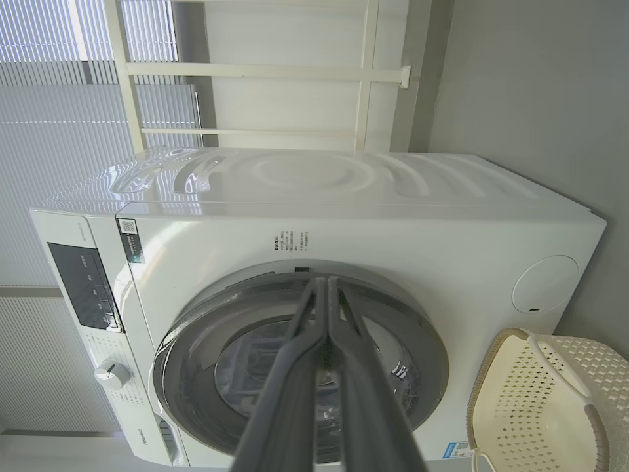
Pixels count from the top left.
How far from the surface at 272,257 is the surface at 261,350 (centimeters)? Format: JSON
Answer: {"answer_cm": 18.1}
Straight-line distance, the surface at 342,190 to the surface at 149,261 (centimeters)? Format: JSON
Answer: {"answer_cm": 28.7}
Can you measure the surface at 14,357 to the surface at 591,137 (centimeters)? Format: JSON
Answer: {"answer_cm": 243.3}
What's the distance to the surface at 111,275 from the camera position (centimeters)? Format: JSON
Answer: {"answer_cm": 43.8}
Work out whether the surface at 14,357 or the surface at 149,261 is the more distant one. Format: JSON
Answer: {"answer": "surface at 14,357"}
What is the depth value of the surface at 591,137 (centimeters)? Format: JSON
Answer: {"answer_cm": 44.1}
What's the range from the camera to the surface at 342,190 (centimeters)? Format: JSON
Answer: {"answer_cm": 48.5}
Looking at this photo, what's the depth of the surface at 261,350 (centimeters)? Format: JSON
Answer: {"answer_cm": 51.4}
